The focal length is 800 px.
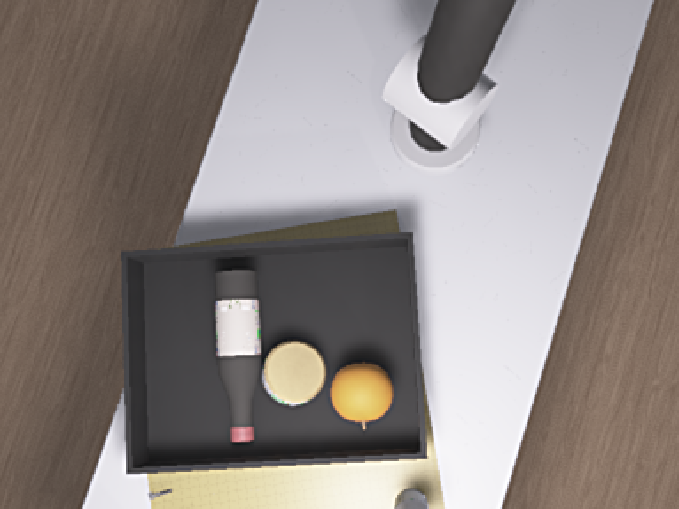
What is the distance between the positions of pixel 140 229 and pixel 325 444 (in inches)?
40.29

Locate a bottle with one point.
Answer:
[238, 344]

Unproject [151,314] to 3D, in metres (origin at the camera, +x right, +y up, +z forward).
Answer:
(-0.272, -0.087, 1.166)

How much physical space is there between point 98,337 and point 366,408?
1.088 m

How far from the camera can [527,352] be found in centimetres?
112.3

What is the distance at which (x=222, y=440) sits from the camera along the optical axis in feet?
3.719

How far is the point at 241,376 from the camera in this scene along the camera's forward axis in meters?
1.087

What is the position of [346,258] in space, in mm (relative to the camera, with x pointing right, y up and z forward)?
(10, -5, 1156)

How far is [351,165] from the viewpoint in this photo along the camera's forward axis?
118.0 centimetres

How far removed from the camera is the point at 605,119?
3.807 ft

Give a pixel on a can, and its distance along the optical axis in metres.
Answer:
(293, 373), 1.092 metres

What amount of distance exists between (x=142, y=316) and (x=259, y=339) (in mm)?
178

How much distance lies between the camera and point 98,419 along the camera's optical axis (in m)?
1.917

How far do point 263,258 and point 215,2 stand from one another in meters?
1.099

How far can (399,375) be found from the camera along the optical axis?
3.697 ft

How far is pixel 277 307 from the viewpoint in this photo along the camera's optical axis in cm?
115.4
